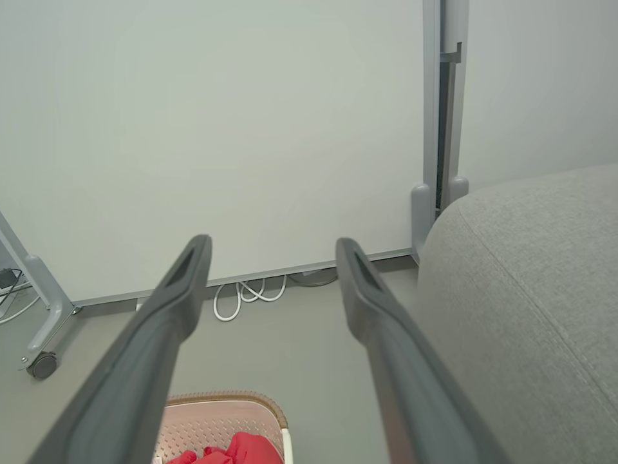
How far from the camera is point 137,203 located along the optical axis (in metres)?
0.665

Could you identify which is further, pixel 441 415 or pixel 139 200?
pixel 139 200

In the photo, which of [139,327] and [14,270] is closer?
[139,327]

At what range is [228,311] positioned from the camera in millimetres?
796

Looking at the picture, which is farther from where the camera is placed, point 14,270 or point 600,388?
point 14,270

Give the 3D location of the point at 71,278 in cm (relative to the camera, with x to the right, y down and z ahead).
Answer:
(-62.4, 12.3, 75.8)

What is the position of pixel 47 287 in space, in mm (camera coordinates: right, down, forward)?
(-686, 146, 750)

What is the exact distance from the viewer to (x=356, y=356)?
2.100ft

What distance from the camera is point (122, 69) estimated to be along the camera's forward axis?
1.747 ft

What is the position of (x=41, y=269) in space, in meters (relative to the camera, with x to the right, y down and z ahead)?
(-0.686, 0.096, 0.729)

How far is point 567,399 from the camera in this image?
219 mm

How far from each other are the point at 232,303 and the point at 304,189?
370 mm

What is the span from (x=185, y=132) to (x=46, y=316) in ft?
2.618

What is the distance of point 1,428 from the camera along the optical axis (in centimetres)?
58.1

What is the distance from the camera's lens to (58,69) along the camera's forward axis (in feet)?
1.709

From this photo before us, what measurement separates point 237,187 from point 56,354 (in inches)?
25.88

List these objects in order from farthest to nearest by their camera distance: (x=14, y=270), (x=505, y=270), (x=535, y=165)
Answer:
(x=14, y=270) > (x=535, y=165) > (x=505, y=270)

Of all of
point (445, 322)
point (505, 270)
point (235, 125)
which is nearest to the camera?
point (505, 270)

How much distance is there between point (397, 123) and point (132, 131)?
20.56 inches

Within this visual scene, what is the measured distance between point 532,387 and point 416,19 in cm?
55.8

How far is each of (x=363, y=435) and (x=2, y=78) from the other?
2.982ft

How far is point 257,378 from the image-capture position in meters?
0.623

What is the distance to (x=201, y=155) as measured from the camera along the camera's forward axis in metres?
0.625
